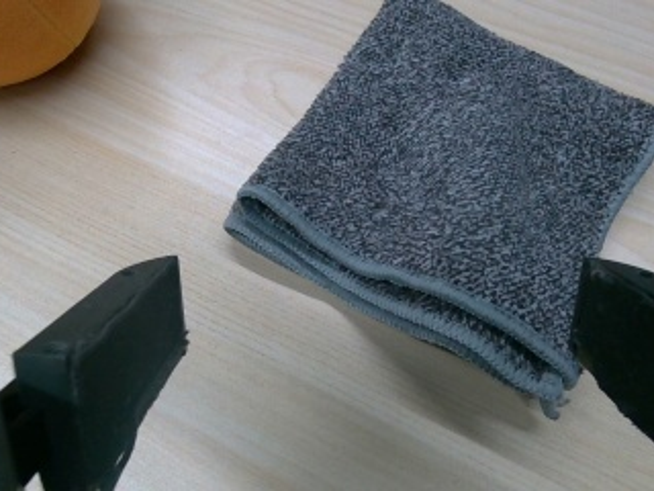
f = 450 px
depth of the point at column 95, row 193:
0.19 metres
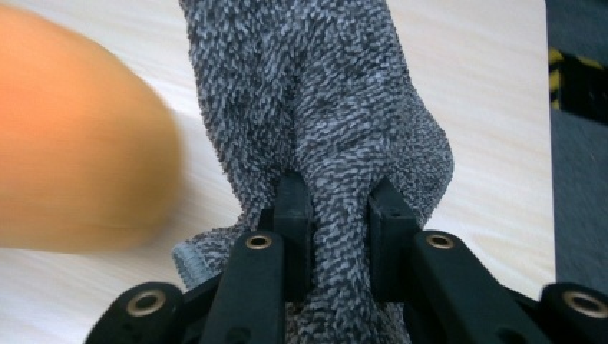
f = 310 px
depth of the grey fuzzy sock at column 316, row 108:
0.09 metres
